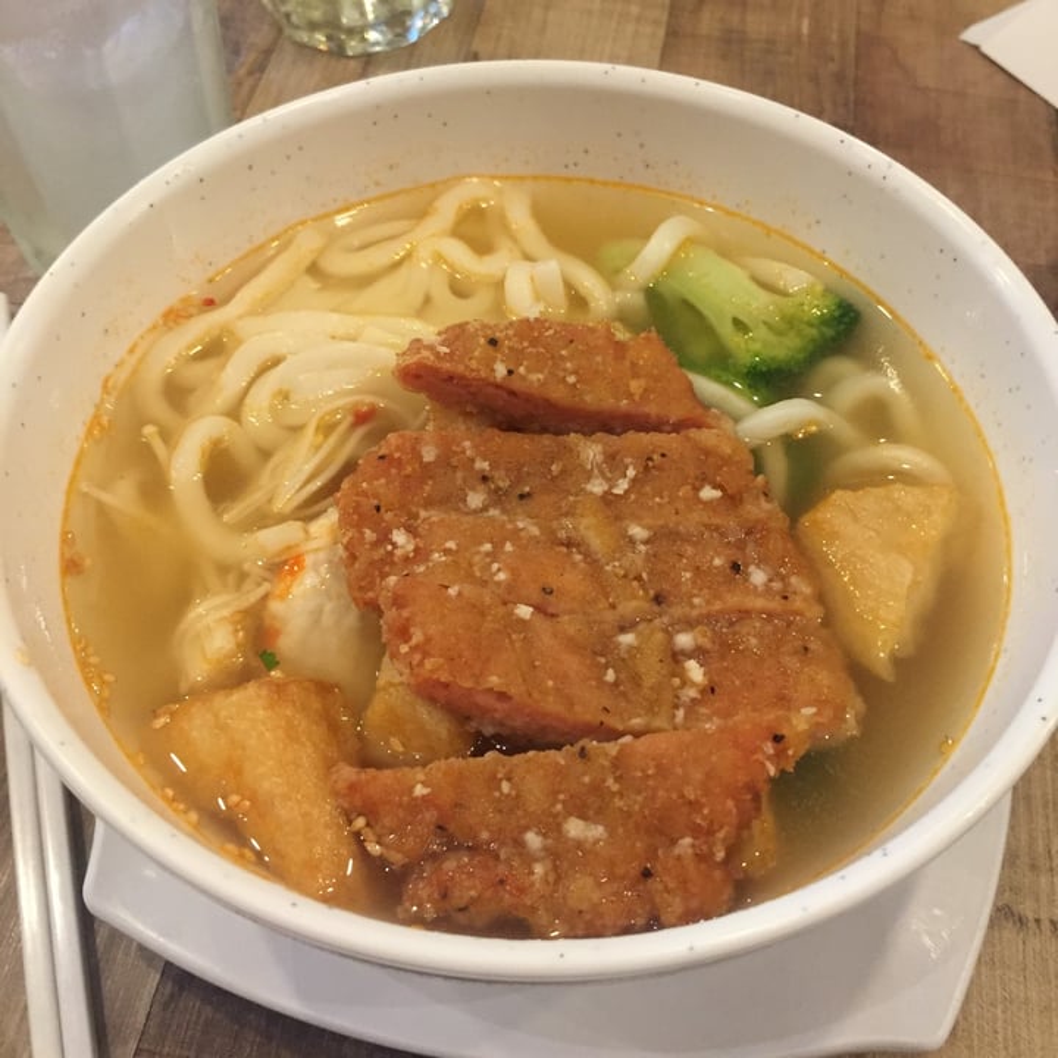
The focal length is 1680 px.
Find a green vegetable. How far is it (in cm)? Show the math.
Location: (742, 316)
Opposite edges: (604, 266), (839, 343)
Span in the image = √((839 − 604)² + (343 − 266)²) = 247 px
Physical span ≈ 5.7 cm
Distance from the camera = focal length × physical span ÷ span in the image = 1680 × 5.7 ÷ 247 = 38.8 cm
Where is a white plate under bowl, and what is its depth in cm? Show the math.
Location: (606, 1019)
Opposite edges: (91, 908), (966, 982)
Span in the image = √((966 − 91)² + (982 − 908)²) = 878 px
Physical span ≈ 16.2 cm
Distance from the camera = focal length × physical span ÷ span in the image = 1680 × 16.2 ÷ 878 = 31.0 cm
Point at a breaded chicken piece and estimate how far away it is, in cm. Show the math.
Location: (594, 584)
Opposite edges: (343, 522), (836, 650)
Span in the image = √((836 − 343)² + (650 − 522)²) = 509 px
Physical span ≈ 9.6 cm
Distance from the camera = focal length × physical span ÷ span in the image = 1680 × 9.6 ÷ 509 = 31.7 cm
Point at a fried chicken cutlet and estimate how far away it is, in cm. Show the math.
Location: (582, 634)
Opposite edges: (547, 325), (613, 933)
Span in the image = √((613 − 547)² + (933 − 325)²) = 612 px
Physical span ≈ 11.3 cm
Distance from the camera = focal length × physical span ÷ span in the image = 1680 × 11.3 ÷ 612 = 31.0 cm
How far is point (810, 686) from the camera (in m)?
0.311
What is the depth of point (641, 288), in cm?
39.5
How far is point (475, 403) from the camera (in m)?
0.351
